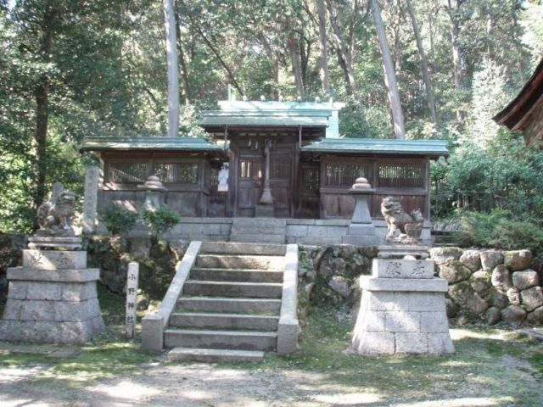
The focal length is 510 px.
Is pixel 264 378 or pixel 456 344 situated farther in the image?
pixel 456 344

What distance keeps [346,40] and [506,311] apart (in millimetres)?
20703

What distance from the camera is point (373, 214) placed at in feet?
46.0

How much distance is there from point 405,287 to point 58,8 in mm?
10822

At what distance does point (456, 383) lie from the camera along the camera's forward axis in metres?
6.27

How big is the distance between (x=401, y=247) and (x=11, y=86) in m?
9.56

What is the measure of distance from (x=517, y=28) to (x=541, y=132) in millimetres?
26051

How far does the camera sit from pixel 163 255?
11.0 metres

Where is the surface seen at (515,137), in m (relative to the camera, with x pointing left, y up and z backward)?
(-8.62, 2.32, -17.89)

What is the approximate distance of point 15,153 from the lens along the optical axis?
39.2ft

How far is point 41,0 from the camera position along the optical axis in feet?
40.7

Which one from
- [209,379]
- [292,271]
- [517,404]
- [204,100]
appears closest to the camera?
[517,404]

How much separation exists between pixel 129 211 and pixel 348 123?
14.7 metres

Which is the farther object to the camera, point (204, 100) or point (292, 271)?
point (204, 100)

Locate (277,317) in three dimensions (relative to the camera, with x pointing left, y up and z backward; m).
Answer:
(-0.10, -1.86, -8.26)

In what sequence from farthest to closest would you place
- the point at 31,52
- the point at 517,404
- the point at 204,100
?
1. the point at 204,100
2. the point at 31,52
3. the point at 517,404

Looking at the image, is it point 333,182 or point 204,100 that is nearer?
point 333,182

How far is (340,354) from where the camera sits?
304 inches

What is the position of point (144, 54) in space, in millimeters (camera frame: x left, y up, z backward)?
(6207, 7287, -24766)

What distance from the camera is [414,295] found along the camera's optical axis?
782cm

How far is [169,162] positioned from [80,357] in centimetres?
785

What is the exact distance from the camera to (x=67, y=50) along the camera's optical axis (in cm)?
1286

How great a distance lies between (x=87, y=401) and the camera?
219 inches
